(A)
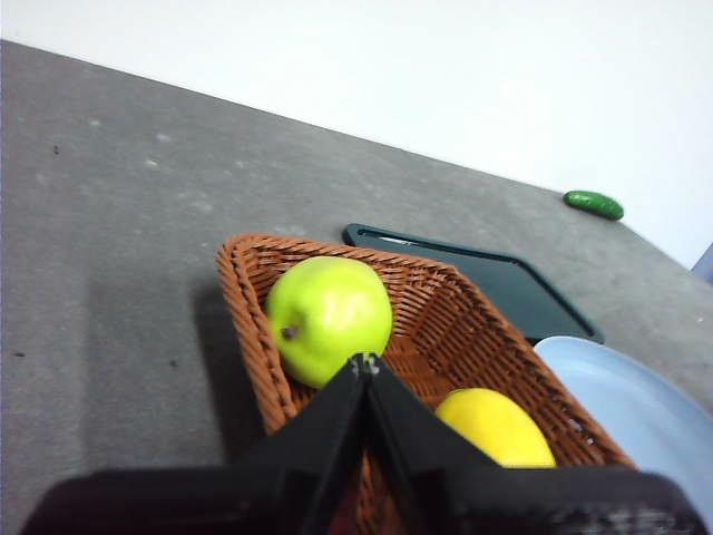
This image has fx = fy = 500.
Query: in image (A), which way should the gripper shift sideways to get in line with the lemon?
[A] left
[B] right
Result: B
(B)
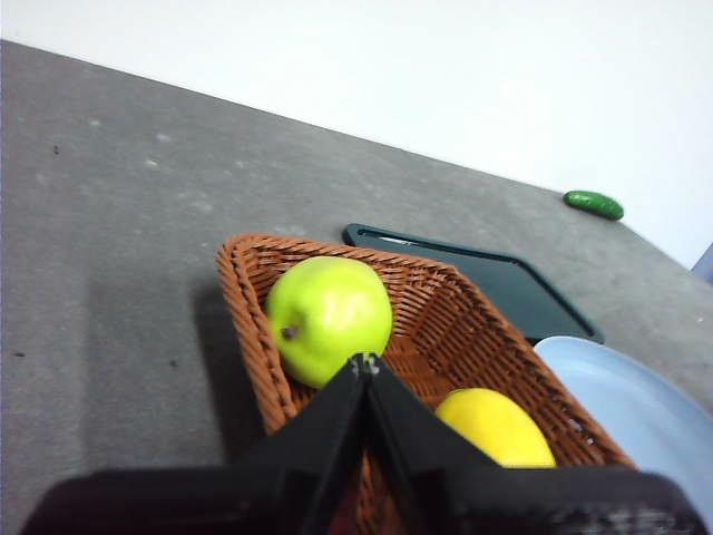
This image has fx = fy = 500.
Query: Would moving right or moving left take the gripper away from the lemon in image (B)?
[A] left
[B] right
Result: A
